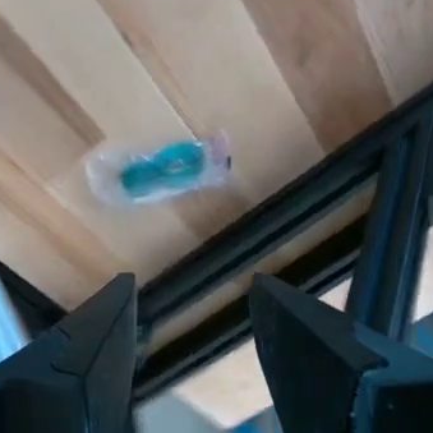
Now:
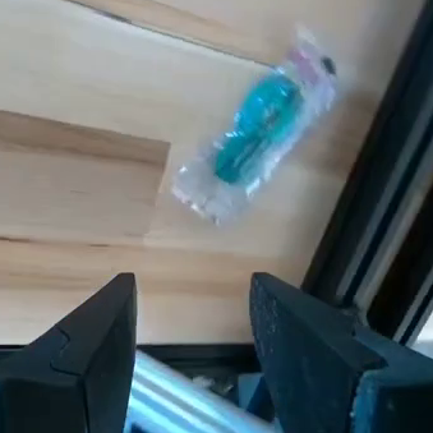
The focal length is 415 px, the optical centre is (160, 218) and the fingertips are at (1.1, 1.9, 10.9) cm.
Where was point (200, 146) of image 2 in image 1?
[123, 152]
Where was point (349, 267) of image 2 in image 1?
[166, 297]
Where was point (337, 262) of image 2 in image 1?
[165, 287]
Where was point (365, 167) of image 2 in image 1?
[215, 242]
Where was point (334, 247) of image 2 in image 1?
[168, 277]
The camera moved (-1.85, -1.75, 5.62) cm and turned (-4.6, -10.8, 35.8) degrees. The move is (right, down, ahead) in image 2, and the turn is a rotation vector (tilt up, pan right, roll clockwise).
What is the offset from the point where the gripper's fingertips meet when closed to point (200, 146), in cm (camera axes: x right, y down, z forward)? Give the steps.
Same point in image 1: (123, 152)
Lens distortion: small
Without the rotation = (123, 152) rotated by (4.6, 10.8, -35.8) degrees = (154, 131)
Parallax in x = 154 - 200 = -46 px
Pixels from centre = 154 - 160 = -6 px
Depth = (focal length · move right - pixels from centre · move ahead) / parallax = (415 · (-1.85) - (-6) · 5.62) / (-46) = (-767.75 - (-33.72)) / (-46) = -734.03 / (-46) = 16.0 cm
Right of the camera = (x - centre x) · depth / focal length = (200 - 160) · 16.0 / 415 = 1.5 cm
Down from the camera = (y - centre y) · depth / focal length = (146 - 218) · 16.0 / 415 = -2.8 cm
From the fingertips = (right, down, depth) - fingertips = (1.5, -2.8, 16.0) - (1.1, 1.9, 10.9) = (0.4, -4.7, 5.1) cm
Between the fingers? no
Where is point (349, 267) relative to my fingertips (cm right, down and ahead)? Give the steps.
Same point in image 1: (166, 297)
Lens distortion: small
Without the rotation = (166, 297) rotated by (4.6, 10.8, -35.8) degrees = (276, 224)
Parallax in x = 276 - 349 = -73 px
Pixels from centre = 276 - 160 = 116 px
Depth = (focal length · move right - pixels from centre · move ahead) / parallax = (415 · (-1.85) - 116 · 5.62) / (-73) = (-767.75 - 651.92) / (-73) = -1419.67 / (-73) = 19.4 cm
Right of the camera = (x - centre x) · depth / focal length = (349 - 160) · 19.4 / 415 = 8.8 cm
Down from the camera = (y - centre y) · depth / focal length = (267 - 218) · 19.4 / 415 = 2.3 cm
From the fingertips = (right, down, depth) - fingertips = (8.8, 2.3, 19.4) - (1.1, 1.9, 10.9) = (7.7, 0.4, 8.5) cm
Between the fingers? no
